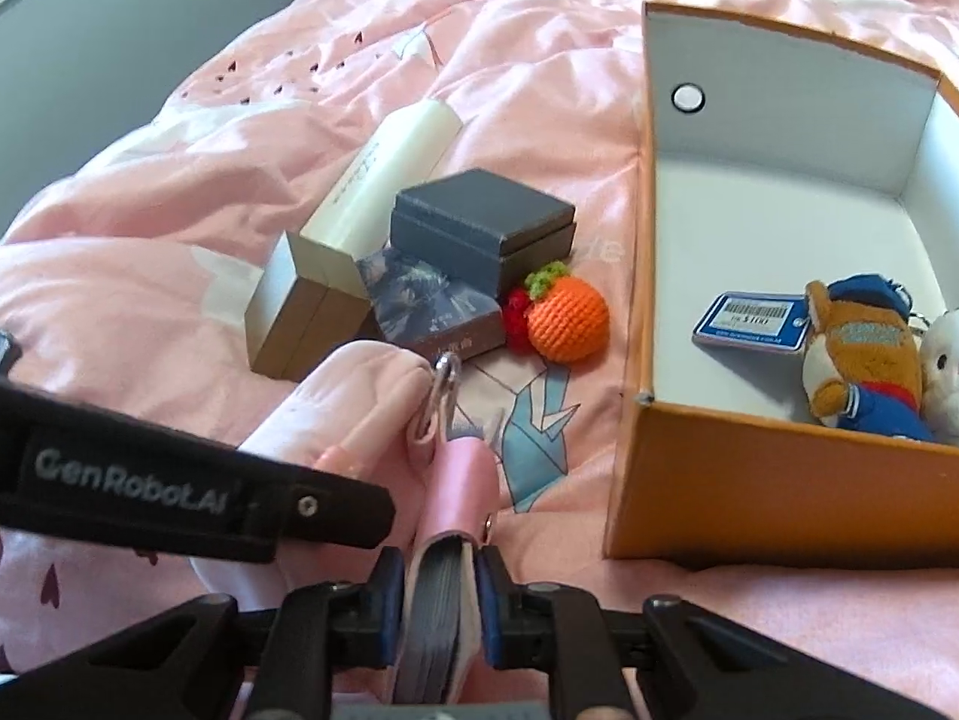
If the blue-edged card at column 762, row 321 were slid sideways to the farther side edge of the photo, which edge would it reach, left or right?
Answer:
left
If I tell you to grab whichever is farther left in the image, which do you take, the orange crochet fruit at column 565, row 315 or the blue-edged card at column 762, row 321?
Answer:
the orange crochet fruit
